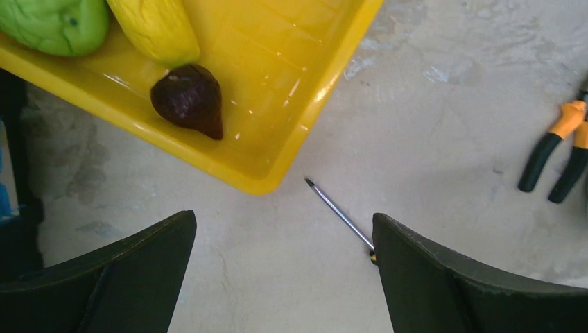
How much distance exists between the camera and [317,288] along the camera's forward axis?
0.31 metres

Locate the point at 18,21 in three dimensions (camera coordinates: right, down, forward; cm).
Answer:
(-16.8, -8.8, 17.8)

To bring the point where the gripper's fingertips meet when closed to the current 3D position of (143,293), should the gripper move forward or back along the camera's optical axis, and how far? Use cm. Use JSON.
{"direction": "back", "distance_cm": 5.1}

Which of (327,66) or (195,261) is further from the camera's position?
(195,261)

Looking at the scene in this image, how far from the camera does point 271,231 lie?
29.0 centimetres

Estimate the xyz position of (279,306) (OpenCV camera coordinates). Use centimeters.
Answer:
(-1.9, 14.3, 30.8)

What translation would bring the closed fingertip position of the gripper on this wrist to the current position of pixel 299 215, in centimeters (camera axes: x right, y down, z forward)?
(0.9, 2.1, 14.1)

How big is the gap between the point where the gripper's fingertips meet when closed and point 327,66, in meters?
0.11

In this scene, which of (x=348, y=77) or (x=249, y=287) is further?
(x=249, y=287)

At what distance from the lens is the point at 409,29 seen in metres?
0.26

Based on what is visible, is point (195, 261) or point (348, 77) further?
point (195, 261)

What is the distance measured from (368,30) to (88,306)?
267 mm

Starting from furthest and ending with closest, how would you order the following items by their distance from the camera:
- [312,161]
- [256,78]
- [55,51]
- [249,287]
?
[249,287] → [312,161] → [256,78] → [55,51]

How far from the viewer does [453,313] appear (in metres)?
0.07

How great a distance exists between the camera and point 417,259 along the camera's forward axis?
92mm

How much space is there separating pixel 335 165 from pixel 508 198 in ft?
0.61

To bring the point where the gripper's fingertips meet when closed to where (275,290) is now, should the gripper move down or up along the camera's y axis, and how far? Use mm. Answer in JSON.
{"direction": "down", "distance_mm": 100}

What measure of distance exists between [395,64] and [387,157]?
0.280ft

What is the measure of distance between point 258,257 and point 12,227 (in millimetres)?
195

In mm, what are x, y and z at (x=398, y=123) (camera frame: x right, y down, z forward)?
(94, -41, 279)

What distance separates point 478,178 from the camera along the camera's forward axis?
297 mm

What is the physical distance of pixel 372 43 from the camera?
0.26m

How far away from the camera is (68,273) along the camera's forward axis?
0.07 meters

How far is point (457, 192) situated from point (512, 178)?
0.191 feet

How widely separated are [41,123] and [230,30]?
180 mm

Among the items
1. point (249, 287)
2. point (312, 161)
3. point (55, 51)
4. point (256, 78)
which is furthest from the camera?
point (249, 287)

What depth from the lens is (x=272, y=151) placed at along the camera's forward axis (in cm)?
24.7
